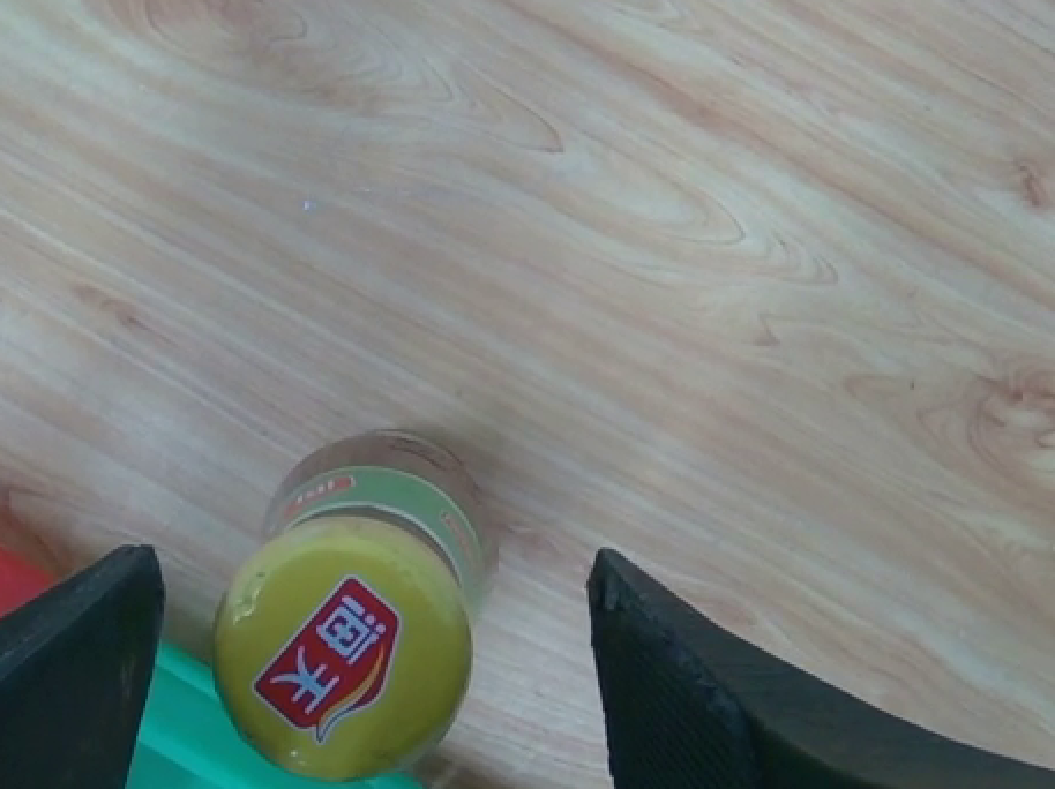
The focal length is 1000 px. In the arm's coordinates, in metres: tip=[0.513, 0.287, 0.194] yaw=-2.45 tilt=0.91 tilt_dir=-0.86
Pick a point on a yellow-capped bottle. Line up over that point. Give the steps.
Yellow-capped bottle: pixel (349, 607)
Spot straight below the gripper: (364, 564)
Error right in the image: about 0.000 m
Error up in the image: about -0.003 m
Image right, in the arm's axes = (cos(yaw), sin(yaw)) = (cos(-2.45), sin(-2.45)) = (-0.770, -0.638)
Image up, in the arm's axes = (-sin(yaw), cos(yaw)) = (0.638, -0.770)
Move = error right * image right + error up * image up = 0.000 * (-0.770, -0.638) + (-0.003) * (0.638, -0.770) = (-0.002, 0.002) m
New position = tip + move = (0.513, 0.287) + (-0.002, 0.002) = (0.511, 0.289) m
Length of the move = sqrt((-0.002)^2 + 0.002^2) = 0.003 m
Lined up before the move (within 0.02 m)? 0.003 < 0.02, so yes
